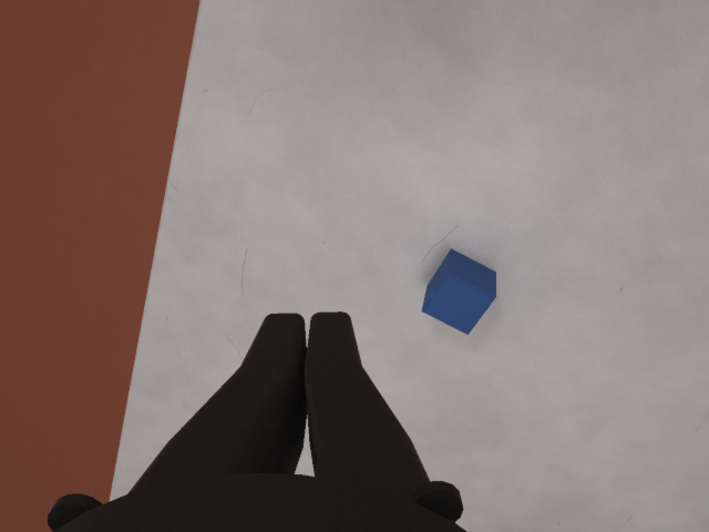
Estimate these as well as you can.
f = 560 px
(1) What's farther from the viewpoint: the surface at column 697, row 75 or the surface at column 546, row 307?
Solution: The surface at column 546, row 307
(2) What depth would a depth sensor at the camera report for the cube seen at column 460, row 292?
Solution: Around 292 mm
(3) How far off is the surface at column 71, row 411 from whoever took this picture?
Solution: Around 1824 mm
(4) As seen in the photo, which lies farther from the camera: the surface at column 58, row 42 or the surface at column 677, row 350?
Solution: The surface at column 58, row 42
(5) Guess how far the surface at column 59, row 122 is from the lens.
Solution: Around 1302 mm
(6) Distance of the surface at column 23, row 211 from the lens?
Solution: Around 1456 mm
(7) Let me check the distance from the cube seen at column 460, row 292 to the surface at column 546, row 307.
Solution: Around 61 mm
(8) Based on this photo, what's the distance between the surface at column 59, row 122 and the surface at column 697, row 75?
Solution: Around 1365 mm
